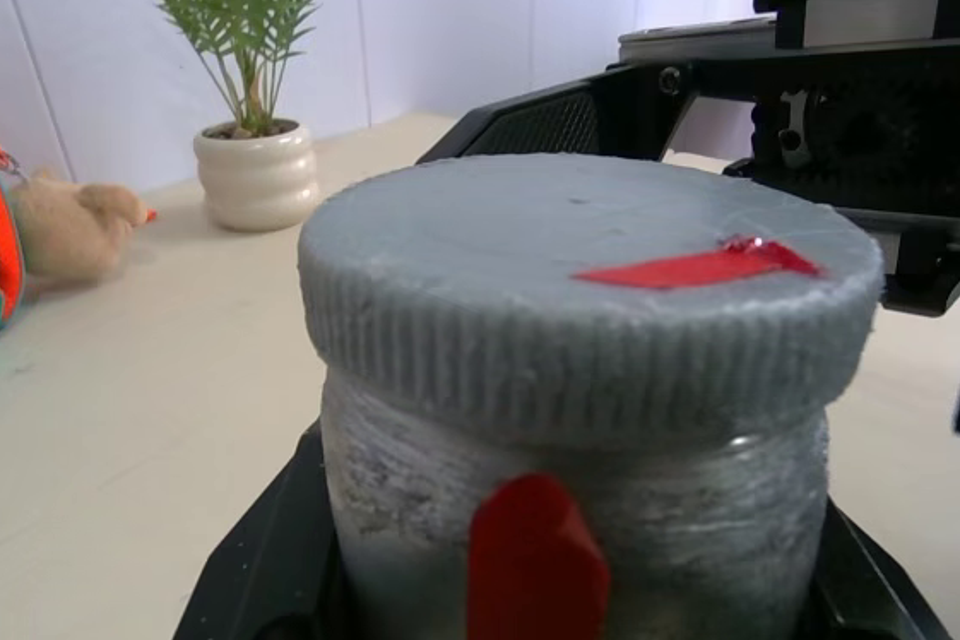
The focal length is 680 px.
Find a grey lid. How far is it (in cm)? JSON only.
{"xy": [555, 360], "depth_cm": 5.2}
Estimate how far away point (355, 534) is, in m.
0.061
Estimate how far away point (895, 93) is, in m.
0.099
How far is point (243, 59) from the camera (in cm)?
56.2
